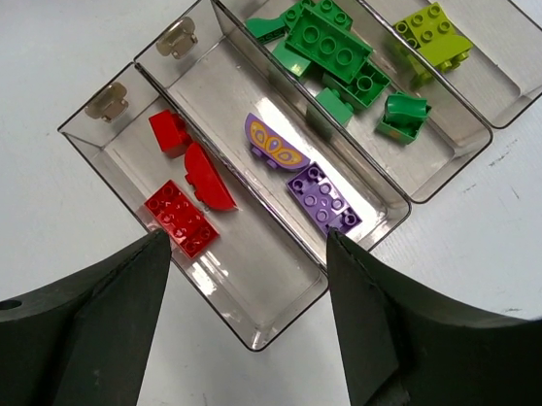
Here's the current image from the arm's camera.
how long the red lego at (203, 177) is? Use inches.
2.3
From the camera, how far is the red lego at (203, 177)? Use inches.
12.2
